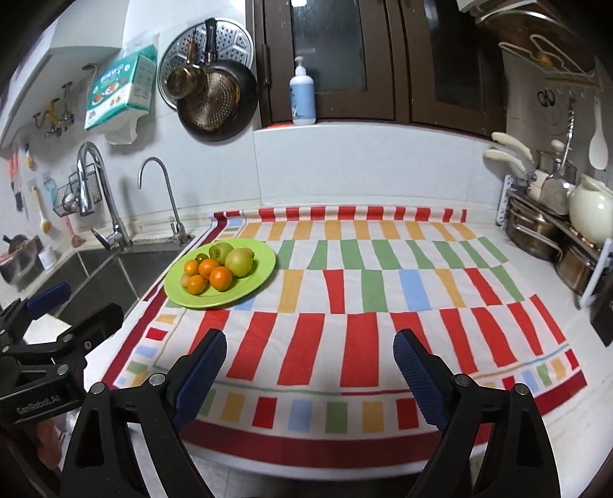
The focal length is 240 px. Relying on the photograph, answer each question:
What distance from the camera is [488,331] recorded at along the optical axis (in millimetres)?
263

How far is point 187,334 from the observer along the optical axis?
30.5cm

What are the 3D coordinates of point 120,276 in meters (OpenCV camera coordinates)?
(-0.506, 0.035, 0.483)

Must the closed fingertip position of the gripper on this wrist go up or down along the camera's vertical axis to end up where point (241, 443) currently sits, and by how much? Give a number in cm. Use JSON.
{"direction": "down", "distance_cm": 14.3}

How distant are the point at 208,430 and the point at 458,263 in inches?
19.57

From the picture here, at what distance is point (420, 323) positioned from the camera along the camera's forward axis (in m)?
0.298

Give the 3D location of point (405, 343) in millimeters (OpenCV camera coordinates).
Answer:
(44, 36, 97)

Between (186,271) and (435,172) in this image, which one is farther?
(435,172)

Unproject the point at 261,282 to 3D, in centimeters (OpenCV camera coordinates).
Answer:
(-7.8, 3.0, 37.3)

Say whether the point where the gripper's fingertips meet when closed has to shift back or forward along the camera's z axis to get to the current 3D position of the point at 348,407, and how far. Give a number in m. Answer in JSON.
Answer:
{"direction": "forward", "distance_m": 0.082}

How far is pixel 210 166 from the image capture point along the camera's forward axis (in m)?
0.569

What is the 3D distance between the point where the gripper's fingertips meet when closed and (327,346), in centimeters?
16.9

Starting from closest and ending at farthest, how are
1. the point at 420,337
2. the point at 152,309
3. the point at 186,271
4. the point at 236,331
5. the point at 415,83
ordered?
1. the point at 420,337
2. the point at 236,331
3. the point at 152,309
4. the point at 186,271
5. the point at 415,83

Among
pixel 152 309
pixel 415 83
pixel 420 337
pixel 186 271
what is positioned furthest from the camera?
pixel 415 83

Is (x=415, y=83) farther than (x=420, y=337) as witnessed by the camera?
Yes

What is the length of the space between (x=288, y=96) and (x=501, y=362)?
0.722 m

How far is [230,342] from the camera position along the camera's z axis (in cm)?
29.4

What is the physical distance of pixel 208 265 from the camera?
0.386 meters

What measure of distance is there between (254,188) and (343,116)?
30.9 cm

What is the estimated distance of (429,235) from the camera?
20.29 inches

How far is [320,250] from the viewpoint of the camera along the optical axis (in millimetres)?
481

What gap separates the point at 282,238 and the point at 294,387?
0.364 m

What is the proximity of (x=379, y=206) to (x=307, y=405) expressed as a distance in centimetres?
50.2

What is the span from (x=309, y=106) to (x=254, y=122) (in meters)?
0.145

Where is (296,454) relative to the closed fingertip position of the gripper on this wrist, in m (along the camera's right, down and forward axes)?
(-0.014, 0.145, 0.041)

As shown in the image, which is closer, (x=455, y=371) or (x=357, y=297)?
(x=455, y=371)

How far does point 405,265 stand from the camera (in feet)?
1.382
